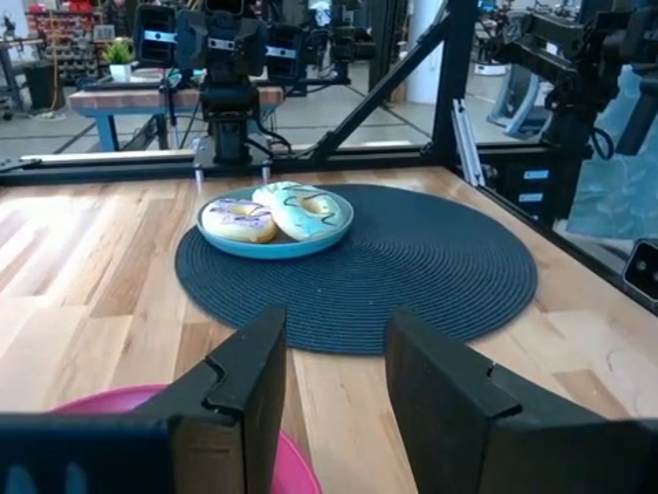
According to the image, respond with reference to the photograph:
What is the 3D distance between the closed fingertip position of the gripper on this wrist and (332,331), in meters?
0.26

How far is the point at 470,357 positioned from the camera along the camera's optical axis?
7.9 cm

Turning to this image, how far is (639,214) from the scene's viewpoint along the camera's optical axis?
99.38 inches

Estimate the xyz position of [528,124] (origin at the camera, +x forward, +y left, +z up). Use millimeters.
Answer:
(2931, -1277, 789)

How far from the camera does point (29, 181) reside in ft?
2.24

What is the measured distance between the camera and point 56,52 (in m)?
4.42

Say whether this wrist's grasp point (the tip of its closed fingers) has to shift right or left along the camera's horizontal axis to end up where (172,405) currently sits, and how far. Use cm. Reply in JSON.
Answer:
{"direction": "left", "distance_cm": 2.4}

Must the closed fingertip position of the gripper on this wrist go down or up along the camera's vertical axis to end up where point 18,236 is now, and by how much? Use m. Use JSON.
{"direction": "up", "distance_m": 0.033}

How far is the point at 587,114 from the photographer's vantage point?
2.696ft

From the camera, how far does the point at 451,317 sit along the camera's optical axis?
388mm

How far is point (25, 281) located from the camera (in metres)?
0.43

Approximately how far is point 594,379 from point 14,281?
52.0cm

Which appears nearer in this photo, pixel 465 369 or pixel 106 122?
pixel 465 369

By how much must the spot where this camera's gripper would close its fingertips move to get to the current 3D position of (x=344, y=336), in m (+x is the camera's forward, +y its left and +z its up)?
(0.252, -0.009, -0.053)

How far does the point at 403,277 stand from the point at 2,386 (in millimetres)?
348

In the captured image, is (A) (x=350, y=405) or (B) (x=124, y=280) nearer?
(A) (x=350, y=405)

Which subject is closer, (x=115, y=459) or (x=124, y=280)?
(x=115, y=459)

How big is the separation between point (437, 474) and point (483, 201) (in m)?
0.61

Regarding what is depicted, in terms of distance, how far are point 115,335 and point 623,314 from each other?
0.44 meters

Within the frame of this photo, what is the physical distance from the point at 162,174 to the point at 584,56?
734 mm

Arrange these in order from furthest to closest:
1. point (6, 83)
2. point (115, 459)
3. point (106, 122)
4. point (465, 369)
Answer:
point (6, 83) > point (106, 122) > point (465, 369) > point (115, 459)

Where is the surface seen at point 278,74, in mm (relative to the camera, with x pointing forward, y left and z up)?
(538, 62, 209)

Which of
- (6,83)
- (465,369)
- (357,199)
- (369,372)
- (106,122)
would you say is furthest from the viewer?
(6,83)

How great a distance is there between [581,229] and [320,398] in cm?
271.3

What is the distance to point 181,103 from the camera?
167.4cm

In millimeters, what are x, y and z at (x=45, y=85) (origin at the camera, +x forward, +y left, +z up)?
(4579, 3052, 1737)

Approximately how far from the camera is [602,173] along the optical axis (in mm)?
2429
